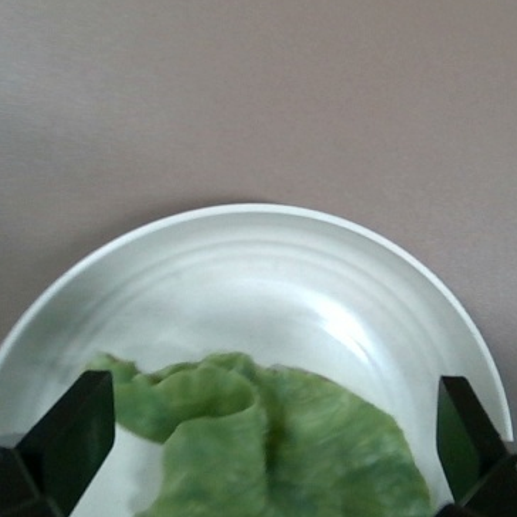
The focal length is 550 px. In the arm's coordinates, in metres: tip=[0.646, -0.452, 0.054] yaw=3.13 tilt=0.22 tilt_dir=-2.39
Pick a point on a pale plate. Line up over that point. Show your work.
Pale plate: pixel (289, 286)
Where the gripper would land: (265, 363)
Offset right in the picture: about 0.010 m
Offset up in the picture: about 0.029 m
Picture right, in the arm's axes = (cos(yaw), sin(yaw)) = (cos(3.13), sin(3.13)) = (-1.000, 0.012)
Picture up, in the arm's axes = (-sin(yaw), cos(yaw)) = (-0.012, -1.000)
Move = offset right * picture right + offset up * picture up = 0.010 * (-1.000, 0.012) + 0.029 * (-0.012, -1.000) = (-0.010, -0.029) m
Target = tip + move = (0.646, -0.452) + (-0.010, -0.029) = (0.636, -0.481) m
Length of the move = sqrt((-0.010)^2 + (-0.029)^2) = 0.031 m
Lined up before the move (within 0.02 m)? 0.031 >= 0.02, so no
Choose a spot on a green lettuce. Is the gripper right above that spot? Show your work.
Green lettuce: pixel (270, 446)
Where the gripper would land: (265, 363)
Offset right in the picture: about 0.000 m
Offset up in the picture: about -0.029 m
Picture right, in the arm's axes = (cos(yaw), sin(yaw)) = (cos(3.13), sin(3.13)) = (-1.000, 0.012)
Picture up, in the arm's axes = (-sin(yaw), cos(yaw)) = (-0.012, -1.000)
Move = offset right * picture right + offset up * picture up = 0.000 * (-1.000, 0.012) + (-0.029) * (-0.012, -1.000) = (0.000, 0.029) m
Target = tip + move = (0.646, -0.452) + (0.000, 0.029) = (0.646, -0.423) m
Length of the move = sqrt(0.000^2 + 0.029^2) = 0.029 m
Lined up (within 0.02 m)? 0.029 >= 0.02, so no
